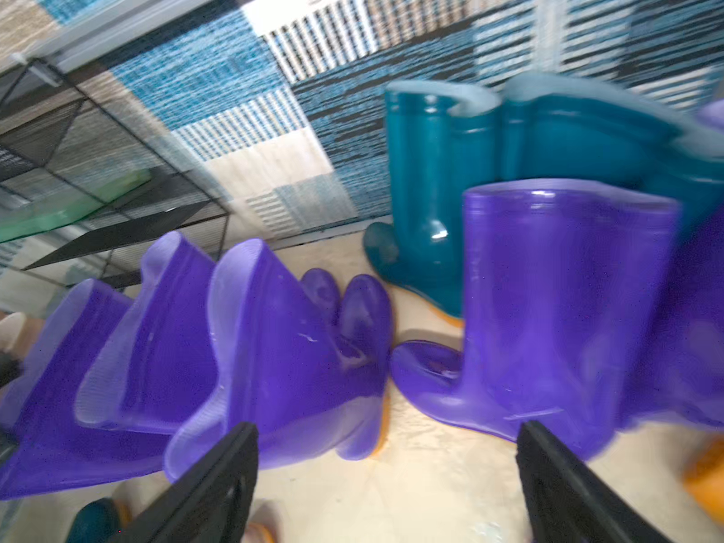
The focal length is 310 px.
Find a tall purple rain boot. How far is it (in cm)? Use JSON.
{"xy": [569, 244], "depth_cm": 22.7}
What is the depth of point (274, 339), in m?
0.230
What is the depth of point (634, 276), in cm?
20.8
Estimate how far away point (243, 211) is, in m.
0.621
